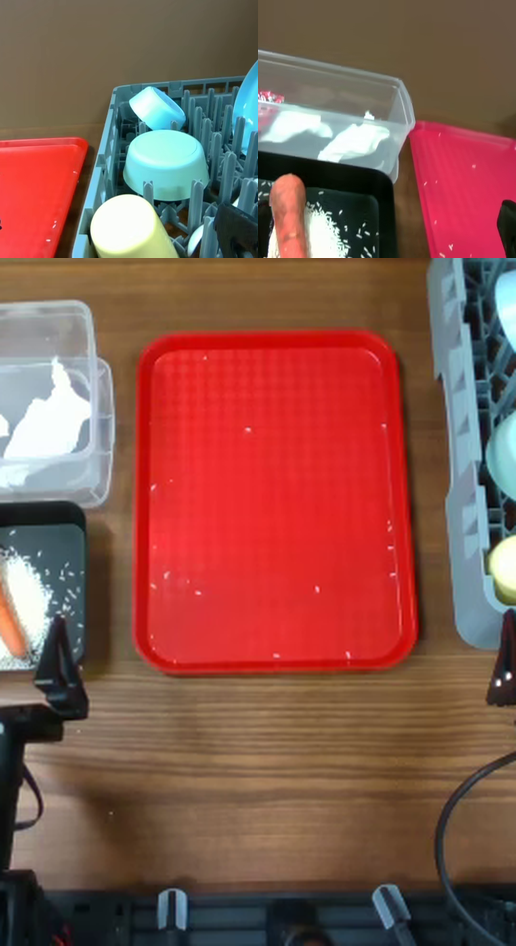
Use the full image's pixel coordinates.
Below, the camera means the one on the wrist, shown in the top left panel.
State the distance between the gripper fingertips and the cup at column 128, row 226. Use a full sentence.
The gap from the gripper tips to the cup at column 128, row 226 is around 9.0 centimetres.
